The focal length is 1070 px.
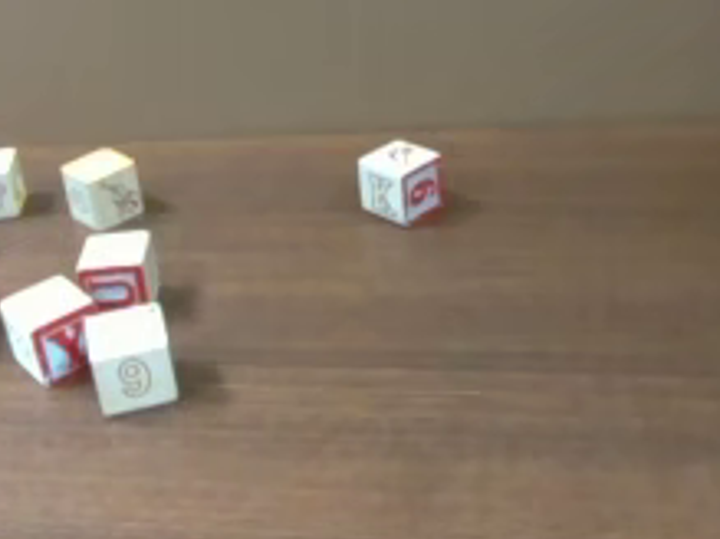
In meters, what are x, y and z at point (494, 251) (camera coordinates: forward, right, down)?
(0.507, 0.063, -0.009)

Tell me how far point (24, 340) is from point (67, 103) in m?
0.26

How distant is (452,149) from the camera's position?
60.9 cm

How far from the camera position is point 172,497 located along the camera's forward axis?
15.01 inches

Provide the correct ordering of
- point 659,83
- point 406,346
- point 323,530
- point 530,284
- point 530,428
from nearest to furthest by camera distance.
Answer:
point 323,530
point 530,428
point 406,346
point 530,284
point 659,83

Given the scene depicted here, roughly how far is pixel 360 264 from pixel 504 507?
17.0cm

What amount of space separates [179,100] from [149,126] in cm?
2.7

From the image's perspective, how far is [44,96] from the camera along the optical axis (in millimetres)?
651

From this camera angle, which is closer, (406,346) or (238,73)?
(406,346)

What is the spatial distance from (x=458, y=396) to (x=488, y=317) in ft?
0.18

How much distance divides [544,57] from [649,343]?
0.23 meters

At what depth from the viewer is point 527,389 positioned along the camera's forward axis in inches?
16.48

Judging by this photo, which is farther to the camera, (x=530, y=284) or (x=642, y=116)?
(x=642, y=116)

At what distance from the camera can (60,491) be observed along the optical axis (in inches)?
15.31

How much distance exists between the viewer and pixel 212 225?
55.3 centimetres

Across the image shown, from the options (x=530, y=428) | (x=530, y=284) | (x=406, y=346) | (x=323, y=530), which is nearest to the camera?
(x=323, y=530)

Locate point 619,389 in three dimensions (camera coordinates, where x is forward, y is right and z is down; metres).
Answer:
(0.415, 0.098, 0.044)

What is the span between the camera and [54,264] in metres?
0.53

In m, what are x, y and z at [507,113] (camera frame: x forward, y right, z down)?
(0.629, 0.087, -0.093)

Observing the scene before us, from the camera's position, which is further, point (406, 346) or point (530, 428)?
point (406, 346)

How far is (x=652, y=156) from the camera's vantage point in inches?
22.78

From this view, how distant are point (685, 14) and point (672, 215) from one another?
135 millimetres

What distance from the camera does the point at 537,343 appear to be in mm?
443
